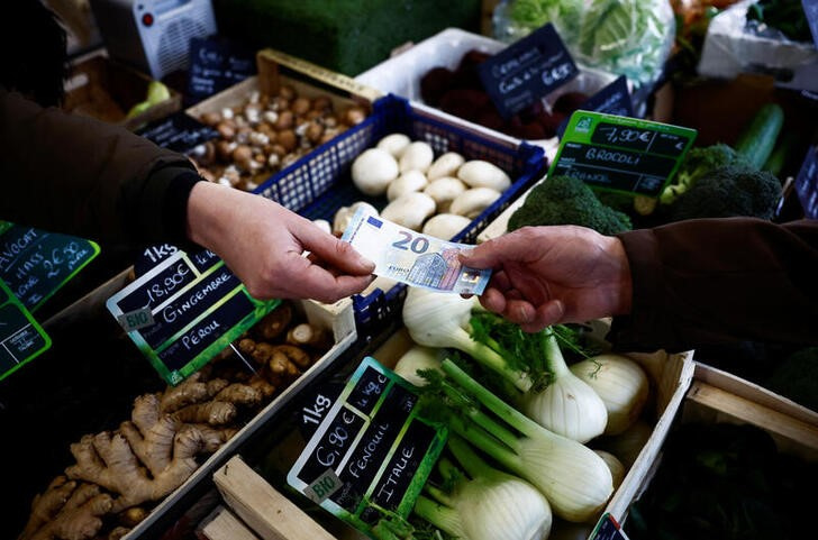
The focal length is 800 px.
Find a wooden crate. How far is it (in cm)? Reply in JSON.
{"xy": [296, 79], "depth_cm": 116.0}
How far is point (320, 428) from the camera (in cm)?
64.2
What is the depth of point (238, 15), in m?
1.168
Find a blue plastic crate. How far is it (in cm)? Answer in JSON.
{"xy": [339, 191], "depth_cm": 103.0}
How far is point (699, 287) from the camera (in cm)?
61.0
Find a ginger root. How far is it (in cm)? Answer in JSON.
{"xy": [144, 446], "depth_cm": 66.1}
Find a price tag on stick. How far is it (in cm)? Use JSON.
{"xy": [370, 449], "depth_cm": 65.1}
